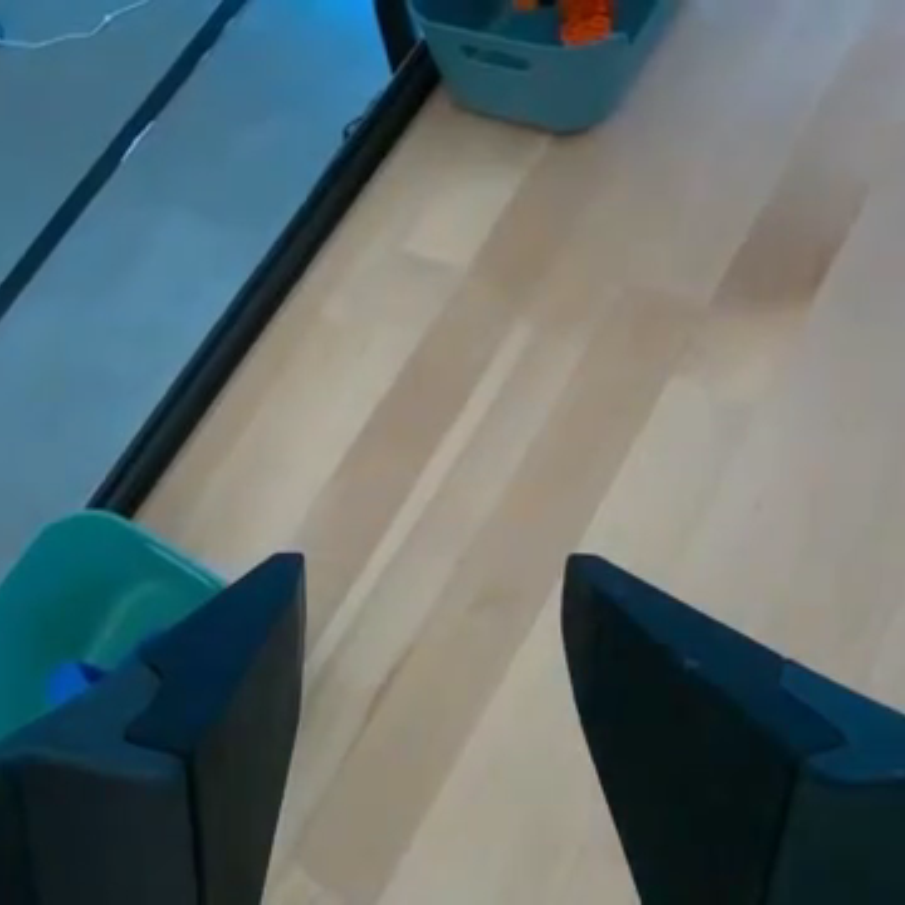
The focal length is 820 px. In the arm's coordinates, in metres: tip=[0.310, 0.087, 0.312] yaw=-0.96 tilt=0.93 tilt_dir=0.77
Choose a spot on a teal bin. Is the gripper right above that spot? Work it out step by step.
Teal bin: at (104, 586)
Going straight down, the gripper lands at: (519, 864)
Gap right in the image ≈ -0.215 m
Gap up in the image ≈ 0.142 m
Image right, in the arm's axes = (cos(yaw), sin(yaw)) = (cos(-0.96), sin(-0.96)) = (0.574, -0.819)
Image up, in the arm's axes = (-sin(yaw), cos(yaw)) = (0.819, 0.574)
Move = gap right × image right + gap up × image up = -0.215 × (0.574, -0.819) + 0.142 × (0.819, 0.574) = (-0.007, 0.258) m
Goal = tip + move = (0.310, 0.087) + (-0.007, 0.258) = (0.303, 0.345) m
Distance to move = √((-0.007)² + 0.258²) = 0.258 m
Lined up (within 0.02 m)? 0.258 ≥ 0.02, so no
